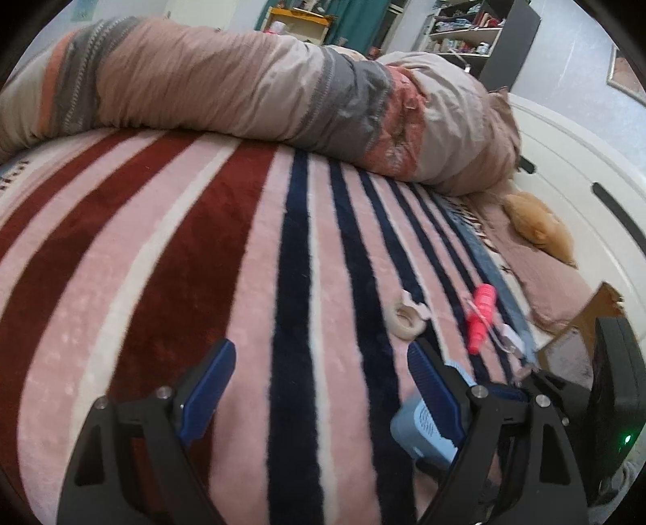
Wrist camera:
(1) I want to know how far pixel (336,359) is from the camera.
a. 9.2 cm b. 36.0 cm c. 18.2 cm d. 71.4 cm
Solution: c. 18.2 cm
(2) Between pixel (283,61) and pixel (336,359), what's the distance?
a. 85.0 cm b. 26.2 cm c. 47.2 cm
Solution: c. 47.2 cm
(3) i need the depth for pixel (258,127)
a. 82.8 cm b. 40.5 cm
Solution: b. 40.5 cm
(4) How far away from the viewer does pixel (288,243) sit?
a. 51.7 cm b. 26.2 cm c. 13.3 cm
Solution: b. 26.2 cm
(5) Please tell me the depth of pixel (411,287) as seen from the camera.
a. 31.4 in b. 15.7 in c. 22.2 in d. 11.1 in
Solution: d. 11.1 in
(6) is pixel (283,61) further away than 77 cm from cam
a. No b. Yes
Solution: a. No
